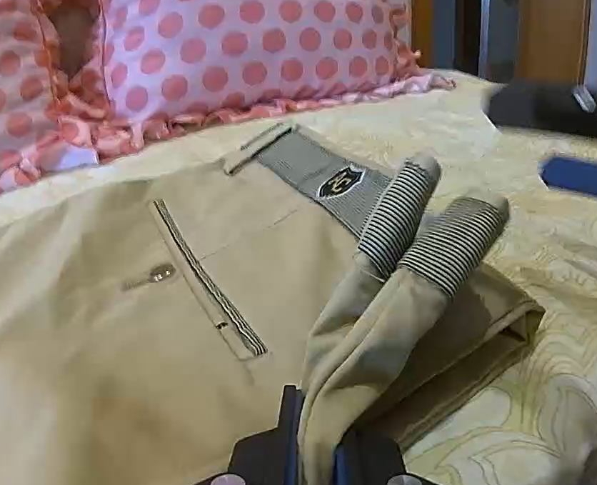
| farther object (the point at <170, 99> | the point at <181, 258>) | The point at <170, 99>. |
| farther object (the point at <577, 261> | the point at <545, 390>) | The point at <577, 261>. |
| farther object (the point at <518, 172> | the point at <186, 445>) | The point at <518, 172>. |
| camera depth of the point at <204, 406> | 125 mm. |
